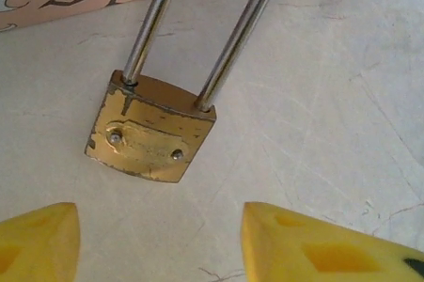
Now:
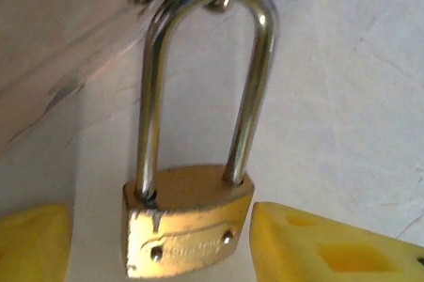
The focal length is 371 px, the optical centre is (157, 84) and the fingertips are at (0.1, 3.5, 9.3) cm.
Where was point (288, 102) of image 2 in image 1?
[274, 94]
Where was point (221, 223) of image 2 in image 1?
[177, 136]
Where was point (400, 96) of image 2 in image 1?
[376, 136]
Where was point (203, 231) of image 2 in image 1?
[160, 135]
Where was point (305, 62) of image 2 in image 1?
[302, 70]
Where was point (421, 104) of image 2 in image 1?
[392, 151]
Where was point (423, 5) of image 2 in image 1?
out of view
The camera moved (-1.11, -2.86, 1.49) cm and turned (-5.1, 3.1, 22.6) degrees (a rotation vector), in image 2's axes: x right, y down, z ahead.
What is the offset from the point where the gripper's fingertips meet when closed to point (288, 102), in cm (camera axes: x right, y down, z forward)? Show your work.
Match in image 1: (274, 94)
Lens distortion: small
Without the rotation = (274, 94) rotated by (5.1, -3.1, -22.6) degrees = (242, 20)
Parallax in y = 20 - 102 = -82 px
Pixels from centre = 20 - 84 = -64 px
Depth = (focal length · move down - pixels from centre · move ahead) / parallax = (371 · (-2.86) - (-64) · 1.49) / (-82) = (-1061.06 - (-95.36)) / (-82) = -965.7 / (-82) = 11.8 cm
Right of the camera = (x - centre x) · depth / focal length = (288 - 157) · 11.8 / 371 = 4.2 cm
Down from the camera = (y - centre y) · depth / focal length = (102 - 84) · 11.8 / 371 = 0.6 cm
From the fingertips = (right, down, depth) - fingertips = (4.2, 0.6, 11.8) - (0.1, 3.5, 9.3) = (4.1, -2.9, 2.5) cm
Would the fingertips close on that exact spot? no
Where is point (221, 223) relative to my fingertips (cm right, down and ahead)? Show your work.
Match in image 1: (177, 136)
Lens distortion: small
Without the rotation = (177, 136) rotated by (5.1, -3.1, -22.6) degrees = (169, 96)
Parallax in y = 96 - 223 = -127 px
Pixels from centre = 96 - 84 = 12 px
Depth = (focal length · move down - pixels from centre · move ahead) / parallax = (371 · (-2.86) - 12 · 1.49) / (-127) = (-1061.06 - 17.88) / (-127) = -1078.94 / (-127) = 8.5 cm
Right of the camera = (x - centre x) · depth / focal length = (221 - 157) · 8.5 / 371 = 1.5 cm
Down from the camera = (y - centre y) · depth / focal length = (223 - 84) · 8.5 / 371 = 3.2 cm
From the fingertips = (right, down, depth) - fingertips = (1.5, 3.2, 8.5) - (0.1, 3.5, 9.3) = (1.4, -0.3, -0.8) cm
Would the fingertips close on that exact spot? yes
